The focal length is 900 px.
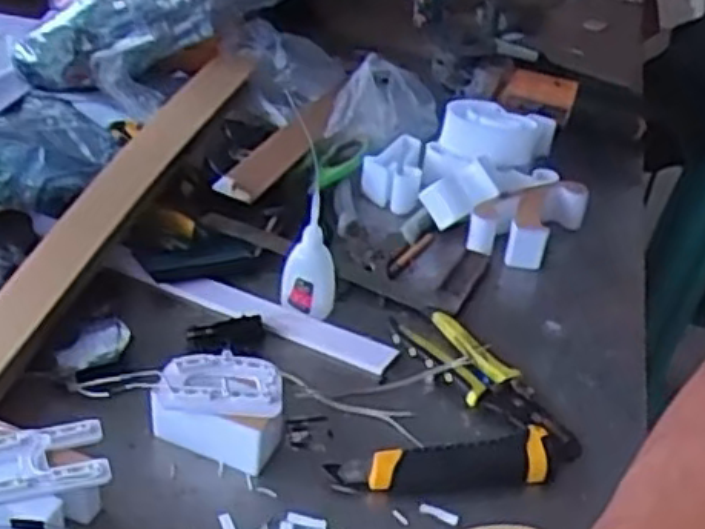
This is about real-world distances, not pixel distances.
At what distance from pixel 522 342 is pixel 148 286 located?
0.318 meters

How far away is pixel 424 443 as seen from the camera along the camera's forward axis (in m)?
0.639

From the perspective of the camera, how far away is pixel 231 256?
0.798 m

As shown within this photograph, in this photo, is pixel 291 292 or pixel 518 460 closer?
pixel 518 460

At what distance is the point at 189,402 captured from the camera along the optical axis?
59.0cm

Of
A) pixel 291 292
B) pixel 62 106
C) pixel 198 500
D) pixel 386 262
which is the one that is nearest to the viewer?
pixel 198 500

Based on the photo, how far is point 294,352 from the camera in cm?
70.8

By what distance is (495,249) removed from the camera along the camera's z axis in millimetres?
868

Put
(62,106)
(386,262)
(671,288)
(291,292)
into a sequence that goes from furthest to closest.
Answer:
(671,288) → (62,106) → (386,262) → (291,292)

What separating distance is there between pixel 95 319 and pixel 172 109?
35.1cm

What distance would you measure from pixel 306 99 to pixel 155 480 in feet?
1.895

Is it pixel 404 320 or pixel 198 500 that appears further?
pixel 404 320

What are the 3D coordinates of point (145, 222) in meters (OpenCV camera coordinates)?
(-0.185, -0.038, 0.796)

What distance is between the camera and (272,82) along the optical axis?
104.8 cm

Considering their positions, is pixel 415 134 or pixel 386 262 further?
pixel 415 134

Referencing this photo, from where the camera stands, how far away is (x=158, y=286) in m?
0.758

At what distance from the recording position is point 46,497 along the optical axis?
0.513 metres

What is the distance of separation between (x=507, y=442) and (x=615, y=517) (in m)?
0.292

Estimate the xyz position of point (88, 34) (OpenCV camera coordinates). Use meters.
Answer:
(-0.296, -0.257, 1.003)

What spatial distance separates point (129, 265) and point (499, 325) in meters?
0.320

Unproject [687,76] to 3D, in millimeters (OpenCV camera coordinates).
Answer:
(477, -268, 1323)

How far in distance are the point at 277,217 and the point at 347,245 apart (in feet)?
0.256

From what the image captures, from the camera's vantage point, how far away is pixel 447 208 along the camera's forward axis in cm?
86.1
